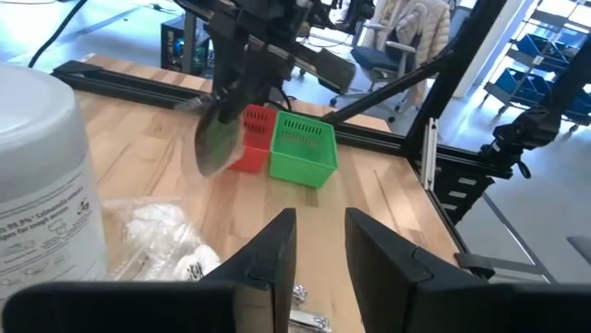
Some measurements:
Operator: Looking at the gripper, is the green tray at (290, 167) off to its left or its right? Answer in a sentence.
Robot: Relative to the end effector, the green tray falls on the left.
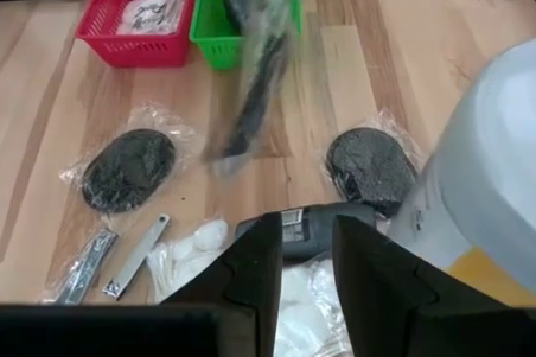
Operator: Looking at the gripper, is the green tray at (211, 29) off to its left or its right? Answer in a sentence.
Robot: Relative to the end effector, the green tray falls on the left.
